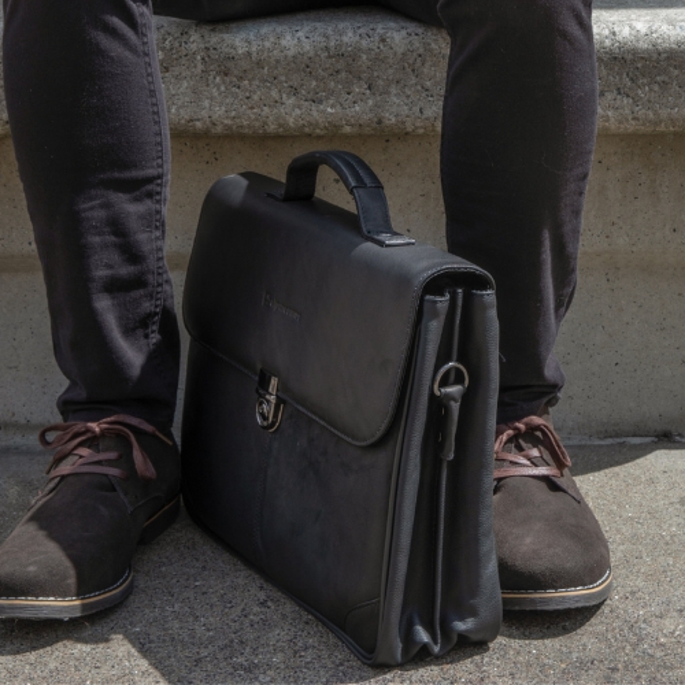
Operator: the brown suede dress shoe near column 86, row 521 how wide
Robot: approximately 0.09 metres
Operator: Sanity check: how long is the briefcase near column 345, row 410 really?
Robot: approximately 0.37 metres
Operator: How much distance lies between the briefcase flap near column 311, row 302 and the briefcase near column 345, row 410, point to point?
Robot: approximately 0.09 metres
